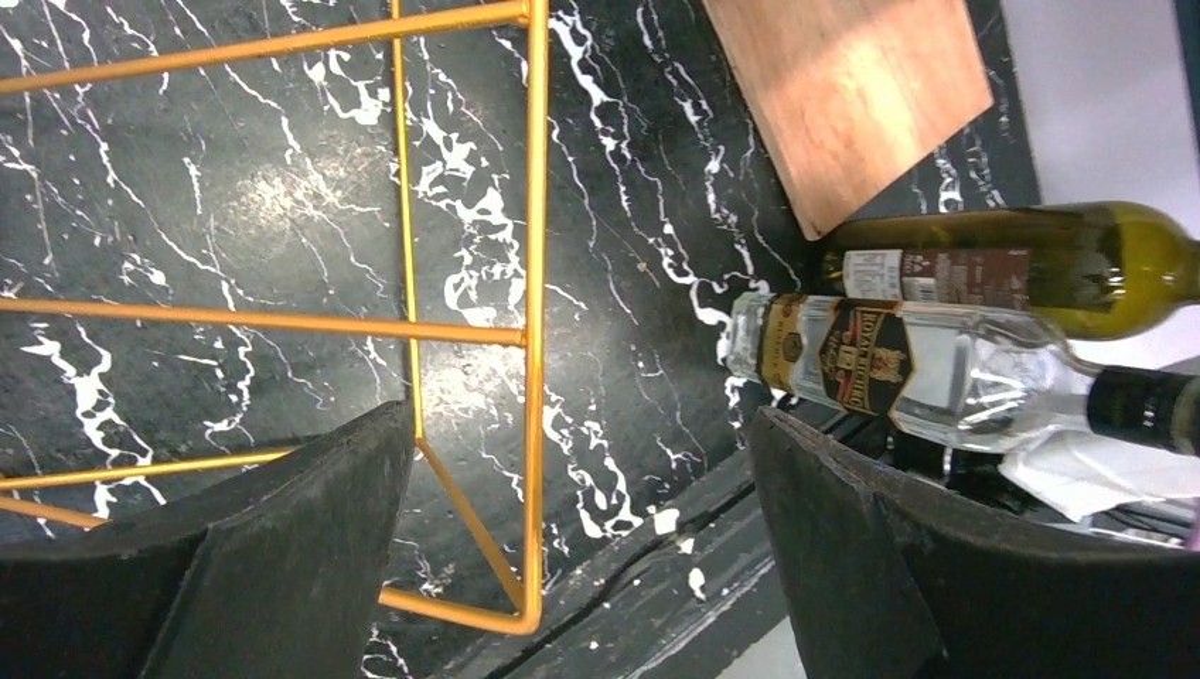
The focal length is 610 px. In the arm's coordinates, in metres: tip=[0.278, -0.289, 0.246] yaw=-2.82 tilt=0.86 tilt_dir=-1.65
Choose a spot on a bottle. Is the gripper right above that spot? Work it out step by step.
Bottle: at (968, 371)
Going straight down, the gripper lands at: (420, 337)
Gap right in the picture ≈ 0.215 m
Gap up in the picture ≈ -0.006 m
Picture right, in the arm's axes = (cos(yaw), sin(yaw)) = (cos(-2.82), sin(-2.82)) = (-0.949, -0.316)
Picture up, in the arm's axes = (-sin(yaw), cos(yaw)) = (0.316, -0.949)
Move = gap right * picture right + gap up * picture up = 0.215 * (-0.949, -0.316) + (-0.006) * (0.316, -0.949) = (-0.206, -0.062) m
New position = tip + move = (0.278, -0.289) + (-0.206, -0.062) = (0.072, -0.351) m
Length of the move = sqrt((-0.206)^2 + (-0.062)^2) = 0.215 m
Lined up (within 0.02 m)? 0.215 >= 0.02, so no
